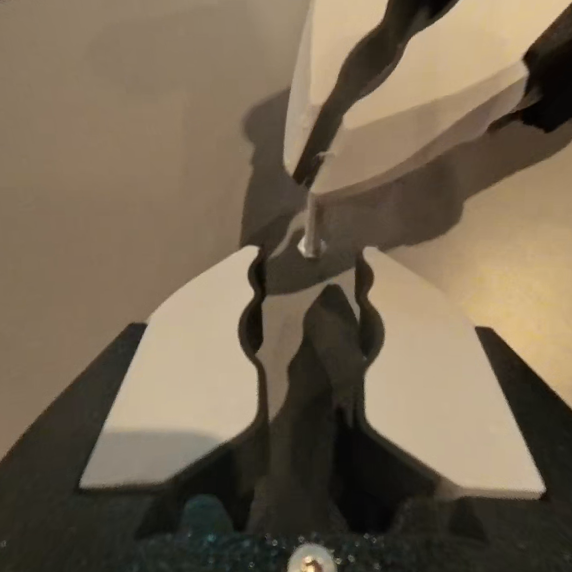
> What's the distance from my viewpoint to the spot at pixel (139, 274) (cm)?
about 17.6 cm
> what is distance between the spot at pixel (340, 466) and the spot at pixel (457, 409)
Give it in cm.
about 8.5 cm
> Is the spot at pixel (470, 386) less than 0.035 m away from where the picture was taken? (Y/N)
N
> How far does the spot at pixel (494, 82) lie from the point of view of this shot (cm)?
about 9.0 cm
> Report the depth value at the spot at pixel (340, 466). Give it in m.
about 0.147 m
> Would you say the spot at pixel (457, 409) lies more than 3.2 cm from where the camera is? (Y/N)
Y
